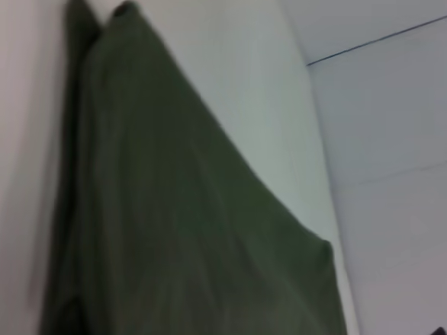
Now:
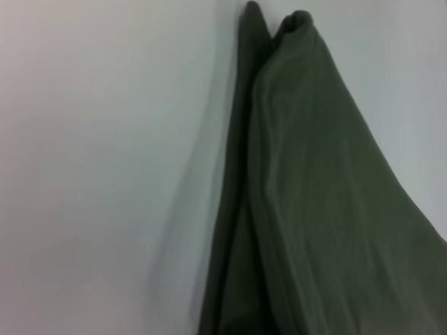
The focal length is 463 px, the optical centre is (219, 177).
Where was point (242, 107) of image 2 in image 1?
[74, 90]
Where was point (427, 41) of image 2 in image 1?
[273, 53]
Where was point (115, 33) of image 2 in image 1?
out of view
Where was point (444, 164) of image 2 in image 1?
[300, 162]
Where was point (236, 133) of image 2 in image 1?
[69, 115]
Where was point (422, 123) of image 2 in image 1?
[275, 124]
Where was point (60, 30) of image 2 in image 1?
out of view
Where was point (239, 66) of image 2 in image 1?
[67, 50]
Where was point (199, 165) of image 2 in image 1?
[24, 143]
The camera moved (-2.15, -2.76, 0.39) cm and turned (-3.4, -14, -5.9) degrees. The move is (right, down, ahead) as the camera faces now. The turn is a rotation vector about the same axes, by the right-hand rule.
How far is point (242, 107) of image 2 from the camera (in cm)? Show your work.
In image 1: (74, 90)
Lens distortion: small
With the camera's turn undone = (74, 90) rotated by (3.4, 14, 5.9) degrees = (201, 57)
Shift in y = 57 - 107 = -50 px
Pixels from centre = 57 - 177 = -120 px
Depth = (focal length * move down - pixels from centre * move ahead) / shift = (463 * (-2.76) - (-120) * 0.39) / (-50) = (-1277.88 - (-46.8)) / (-50) = -1231.08 / (-50) = 24.6 cm
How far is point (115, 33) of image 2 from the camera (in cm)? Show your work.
In image 1: out of view, so can't triangulate
Depth by eye: about 17.9 cm
